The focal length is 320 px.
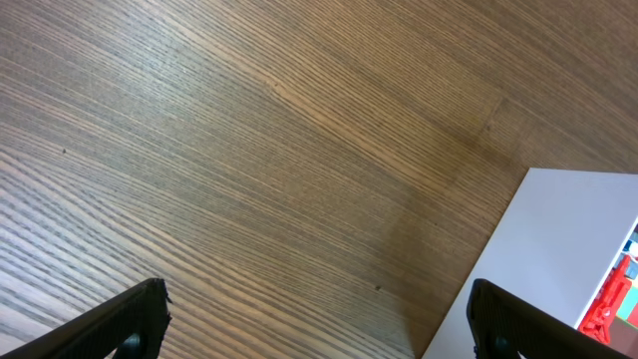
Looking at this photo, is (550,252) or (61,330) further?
(550,252)

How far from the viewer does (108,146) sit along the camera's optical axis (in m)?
0.22

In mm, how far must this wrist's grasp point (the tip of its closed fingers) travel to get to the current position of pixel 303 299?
163

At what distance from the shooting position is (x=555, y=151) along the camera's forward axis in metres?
0.27

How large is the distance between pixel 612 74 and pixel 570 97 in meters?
0.04

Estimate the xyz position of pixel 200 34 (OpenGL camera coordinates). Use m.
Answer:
(-0.081, 0.100, -0.220)

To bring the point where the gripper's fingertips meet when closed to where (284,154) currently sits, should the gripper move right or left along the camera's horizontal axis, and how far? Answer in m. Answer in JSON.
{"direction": "left", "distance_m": 0.024}

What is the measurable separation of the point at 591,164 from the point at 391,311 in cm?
21.5

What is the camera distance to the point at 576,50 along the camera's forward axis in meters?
0.27

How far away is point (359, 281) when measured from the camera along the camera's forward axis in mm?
253

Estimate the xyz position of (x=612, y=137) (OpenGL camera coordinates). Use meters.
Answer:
(0.255, 0.038, -0.278)

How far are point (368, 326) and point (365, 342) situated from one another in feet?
0.04

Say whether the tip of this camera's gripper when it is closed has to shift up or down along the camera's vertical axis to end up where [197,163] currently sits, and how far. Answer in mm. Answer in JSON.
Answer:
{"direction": "up", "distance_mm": 46}

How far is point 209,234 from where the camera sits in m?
0.23

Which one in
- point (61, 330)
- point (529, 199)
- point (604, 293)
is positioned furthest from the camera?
point (529, 199)

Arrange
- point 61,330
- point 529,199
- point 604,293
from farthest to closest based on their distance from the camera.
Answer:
1. point 529,199
2. point 604,293
3. point 61,330

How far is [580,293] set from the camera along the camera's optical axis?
0.19m

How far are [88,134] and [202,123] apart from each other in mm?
75

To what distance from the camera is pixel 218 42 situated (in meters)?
0.22

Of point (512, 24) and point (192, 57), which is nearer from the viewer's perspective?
point (192, 57)

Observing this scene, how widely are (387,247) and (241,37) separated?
189mm

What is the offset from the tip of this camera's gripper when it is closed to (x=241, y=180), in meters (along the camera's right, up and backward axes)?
(-0.055, 0.033, -0.138)

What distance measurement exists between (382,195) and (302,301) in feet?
0.33

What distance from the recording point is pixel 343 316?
254 millimetres

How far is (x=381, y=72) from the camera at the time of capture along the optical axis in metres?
0.24

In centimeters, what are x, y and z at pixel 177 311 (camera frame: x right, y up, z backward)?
(-10.3, -9.5, -23.4)
